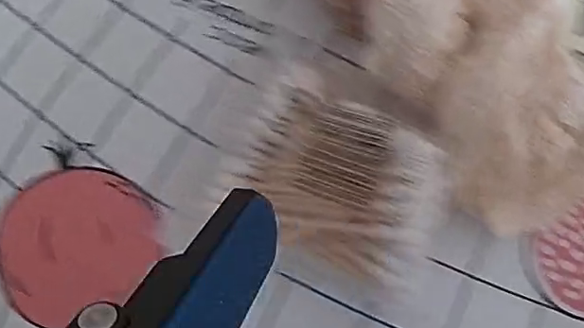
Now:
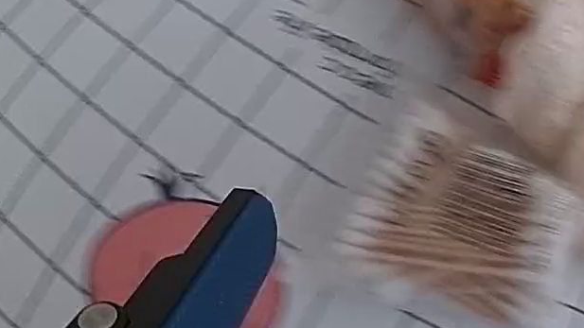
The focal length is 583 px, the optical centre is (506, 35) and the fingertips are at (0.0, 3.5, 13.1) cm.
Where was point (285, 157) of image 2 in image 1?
[171, 123]
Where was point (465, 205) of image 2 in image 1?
[325, 160]
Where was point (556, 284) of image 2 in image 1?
[423, 243]
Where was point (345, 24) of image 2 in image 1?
out of view
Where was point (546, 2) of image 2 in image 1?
out of view
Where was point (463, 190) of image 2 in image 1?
[324, 145]
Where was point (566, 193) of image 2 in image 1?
[428, 145]
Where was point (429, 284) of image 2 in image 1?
[296, 243]
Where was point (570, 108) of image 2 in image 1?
[435, 58]
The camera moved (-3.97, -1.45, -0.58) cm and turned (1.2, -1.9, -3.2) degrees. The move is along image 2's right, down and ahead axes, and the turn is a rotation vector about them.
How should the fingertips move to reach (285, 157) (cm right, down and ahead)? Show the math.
In image 1: (171, 123)
Lens distortion: too large to triangulate
Depth ~ 19.8 cm
Right of the camera ~ -8.0 cm
Down from the camera ~ 4.5 cm
Offset = (right, down, depth) - fingertips = (-8.0, 4.5, 19.8) - (0.0, 3.5, 13.1) = (-8.0, 1.0, 6.7) cm
Between the fingers? no
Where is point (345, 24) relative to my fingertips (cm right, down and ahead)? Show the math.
In image 1: out of view, so can't triangulate
Depth ~ 23.6 cm
Right of the camera ~ -6.7 cm
Down from the camera ~ -0.5 cm
Offset = (right, down, depth) - fingertips = (-6.7, -0.5, 23.6) - (0.0, 3.5, 13.1) = (-6.7, -4.0, 10.5) cm
Between the fingers? no
